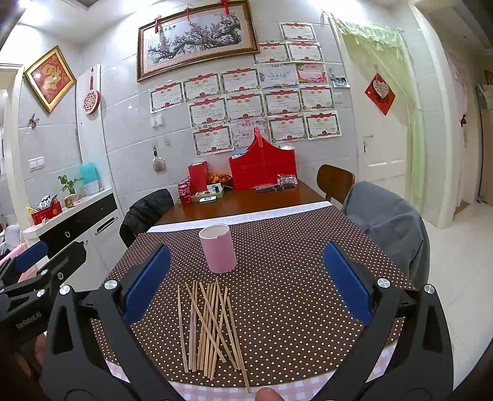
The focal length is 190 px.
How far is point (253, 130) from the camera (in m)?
1.301
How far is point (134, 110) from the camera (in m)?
1.221
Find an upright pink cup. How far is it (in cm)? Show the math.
Position in the image: (217, 248)
Edges: (203, 253), (233, 244)
Span in pixels = sqrt((233 - 203)^2 + (253 - 244)^2) = 31 px
Actual span: about 7.8 cm
Depth = focal length * actual span / span in pixels = 190 * 7.8 / 31 = 47.8 cm
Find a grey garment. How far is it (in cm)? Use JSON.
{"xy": [388, 225], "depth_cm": 47.3}
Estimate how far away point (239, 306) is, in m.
0.344
